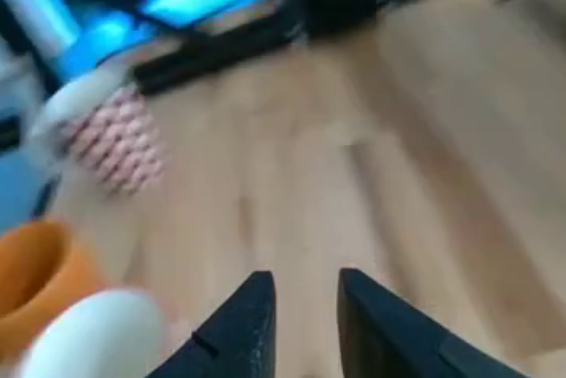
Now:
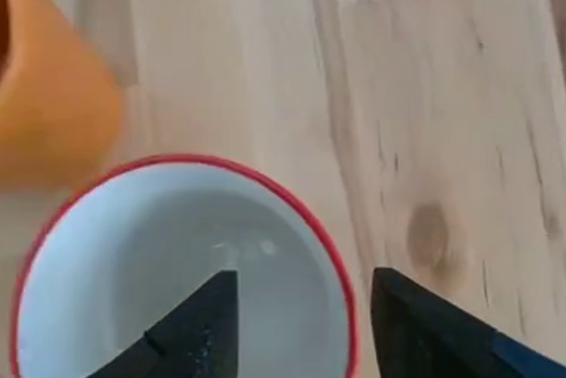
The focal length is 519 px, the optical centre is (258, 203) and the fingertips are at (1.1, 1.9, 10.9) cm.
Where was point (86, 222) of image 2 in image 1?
[73, 329]
